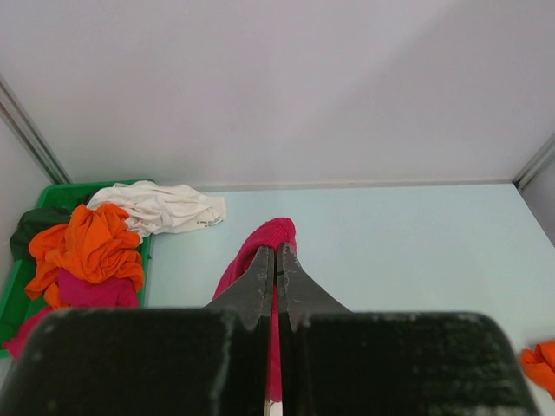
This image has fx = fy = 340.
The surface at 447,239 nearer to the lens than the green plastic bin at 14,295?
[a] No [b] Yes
[a]
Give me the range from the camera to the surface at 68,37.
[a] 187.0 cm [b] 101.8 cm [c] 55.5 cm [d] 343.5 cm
[c]
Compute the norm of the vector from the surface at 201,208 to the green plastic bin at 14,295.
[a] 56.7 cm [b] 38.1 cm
[b]
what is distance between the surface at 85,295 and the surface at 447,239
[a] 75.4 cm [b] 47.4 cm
[a]
